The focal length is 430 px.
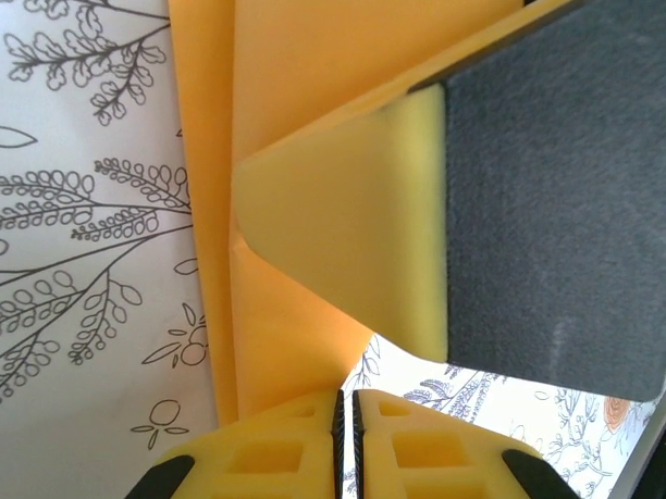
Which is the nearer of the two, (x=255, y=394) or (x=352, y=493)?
(x=255, y=394)

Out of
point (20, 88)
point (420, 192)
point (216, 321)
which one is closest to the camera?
point (420, 192)

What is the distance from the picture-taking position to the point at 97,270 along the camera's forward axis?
0.257ft

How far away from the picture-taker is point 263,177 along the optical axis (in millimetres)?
68

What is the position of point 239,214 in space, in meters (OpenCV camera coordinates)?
(-0.016, -0.006, 0.075)

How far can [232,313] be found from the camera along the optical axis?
0.088 meters

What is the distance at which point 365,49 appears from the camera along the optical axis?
0.243ft

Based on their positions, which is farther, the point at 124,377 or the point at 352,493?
the point at 352,493

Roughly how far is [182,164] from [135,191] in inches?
0.42

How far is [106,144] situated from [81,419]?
5.1 cm

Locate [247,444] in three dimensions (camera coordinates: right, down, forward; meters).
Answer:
(-0.014, 0.031, 0.068)

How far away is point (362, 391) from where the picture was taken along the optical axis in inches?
3.39

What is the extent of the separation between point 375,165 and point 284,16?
41mm

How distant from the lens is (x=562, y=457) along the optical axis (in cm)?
19.9

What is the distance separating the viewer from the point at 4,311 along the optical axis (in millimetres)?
71

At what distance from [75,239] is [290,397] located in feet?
0.170

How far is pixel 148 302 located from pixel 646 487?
1.093 feet

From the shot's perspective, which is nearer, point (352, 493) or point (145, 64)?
point (145, 64)

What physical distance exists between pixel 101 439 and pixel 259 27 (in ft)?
0.272

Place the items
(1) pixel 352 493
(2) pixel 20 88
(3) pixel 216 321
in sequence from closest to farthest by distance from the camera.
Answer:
1. (2) pixel 20 88
2. (3) pixel 216 321
3. (1) pixel 352 493

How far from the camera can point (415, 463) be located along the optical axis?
0.069m

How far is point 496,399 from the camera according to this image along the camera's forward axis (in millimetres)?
161

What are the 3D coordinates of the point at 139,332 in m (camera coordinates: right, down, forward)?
(-0.038, 0.016, 0.083)
